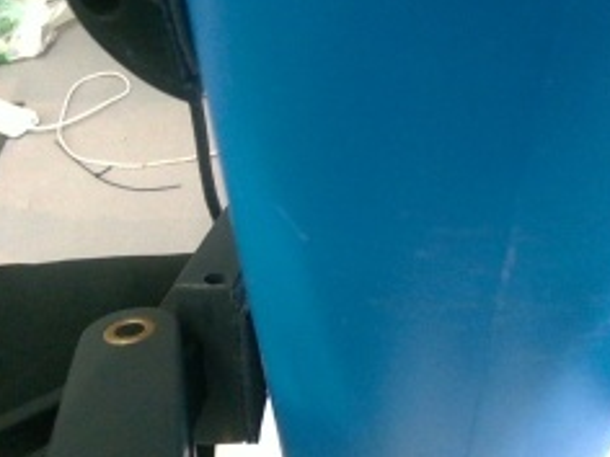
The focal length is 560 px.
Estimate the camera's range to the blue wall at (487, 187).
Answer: 4 centimetres
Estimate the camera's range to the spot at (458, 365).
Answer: 6 centimetres
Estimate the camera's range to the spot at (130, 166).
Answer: 175 centimetres
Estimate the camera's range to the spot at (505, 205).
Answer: 5 centimetres
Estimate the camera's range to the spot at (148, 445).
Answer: 6 centimetres
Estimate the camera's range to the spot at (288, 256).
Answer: 6 centimetres
